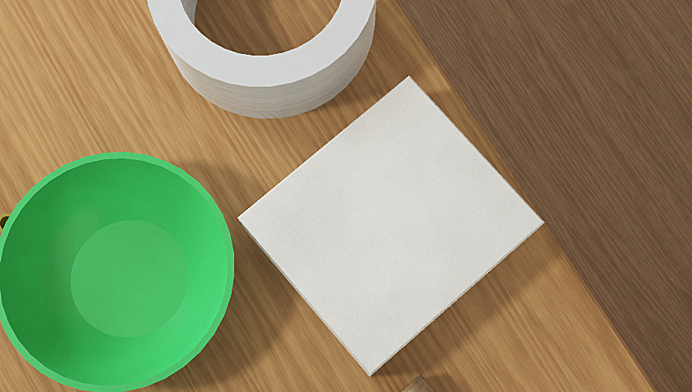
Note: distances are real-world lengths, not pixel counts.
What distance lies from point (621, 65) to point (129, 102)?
1.010 m

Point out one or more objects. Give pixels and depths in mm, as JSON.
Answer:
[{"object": "bowl", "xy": [114, 272], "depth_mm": 442}]

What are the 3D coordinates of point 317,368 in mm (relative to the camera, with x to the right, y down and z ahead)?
(-13, 80, 436)

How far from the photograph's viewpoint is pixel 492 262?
412 mm

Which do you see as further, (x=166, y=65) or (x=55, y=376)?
(x=166, y=65)

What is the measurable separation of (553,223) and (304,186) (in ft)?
3.011

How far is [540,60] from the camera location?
1.336 meters

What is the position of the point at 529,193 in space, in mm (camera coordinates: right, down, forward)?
(251, -4, 1295)

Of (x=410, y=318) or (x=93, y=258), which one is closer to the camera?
(x=410, y=318)

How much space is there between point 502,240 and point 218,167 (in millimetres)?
141

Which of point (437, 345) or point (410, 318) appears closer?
point (410, 318)

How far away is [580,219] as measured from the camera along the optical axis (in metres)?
1.287

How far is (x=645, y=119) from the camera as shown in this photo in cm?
131.7

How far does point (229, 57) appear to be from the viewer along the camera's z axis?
1.371 ft

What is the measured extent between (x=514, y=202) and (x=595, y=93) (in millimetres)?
959

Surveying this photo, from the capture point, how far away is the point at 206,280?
43.2cm

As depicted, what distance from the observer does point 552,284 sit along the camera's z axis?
44.4cm

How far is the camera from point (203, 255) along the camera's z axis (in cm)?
43.6
